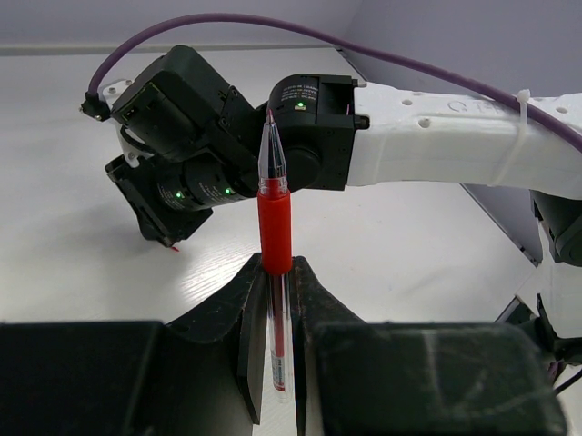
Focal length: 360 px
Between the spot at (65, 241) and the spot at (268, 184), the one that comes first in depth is the spot at (268, 184).
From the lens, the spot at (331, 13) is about 858 mm away.
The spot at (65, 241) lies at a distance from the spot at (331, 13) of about 788 mm.
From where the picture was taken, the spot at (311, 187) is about 262 mm away.
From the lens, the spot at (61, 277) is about 364 mm away.
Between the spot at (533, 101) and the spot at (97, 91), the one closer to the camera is the spot at (533, 101).
